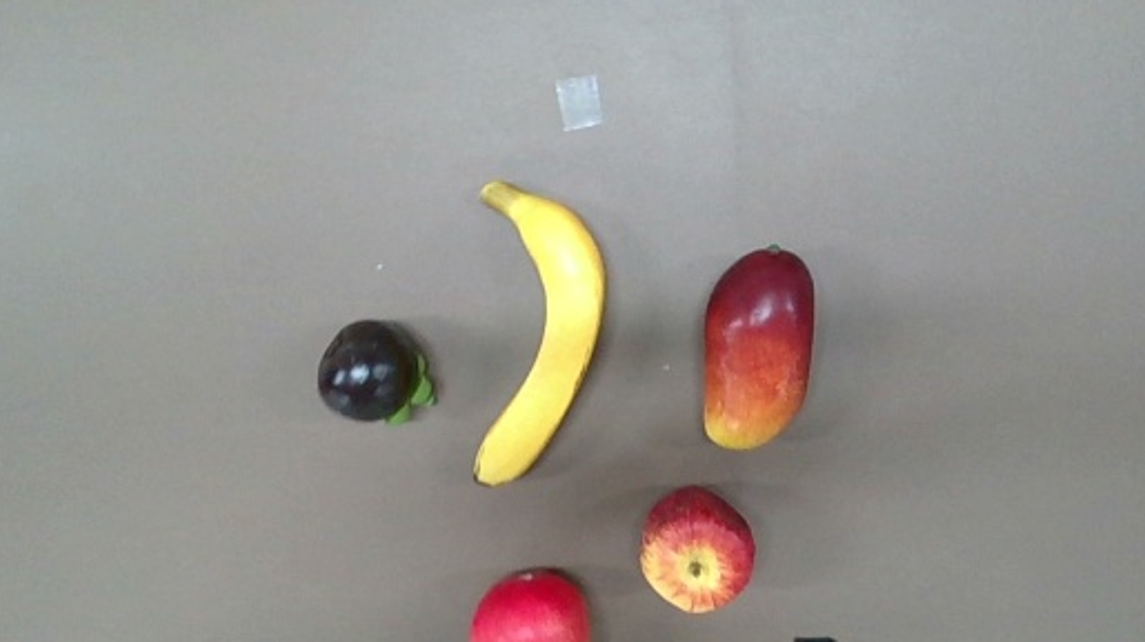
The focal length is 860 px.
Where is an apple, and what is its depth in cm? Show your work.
Pixel: (697, 543)
Opposite edges: (652, 507), (739, 593)
Size in the image = sqrt((739 - 652)^2 + (593 - 507)^2) = 122 px
Real size: about 7.1 cm
Distance = focal length * real size / size in the image = 860 * 7.1 / 122 = 50.0 cm
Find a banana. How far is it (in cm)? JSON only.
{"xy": [559, 243], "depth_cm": 50.3}
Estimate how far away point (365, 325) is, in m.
0.525
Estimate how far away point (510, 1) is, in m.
0.507
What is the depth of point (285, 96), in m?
0.530
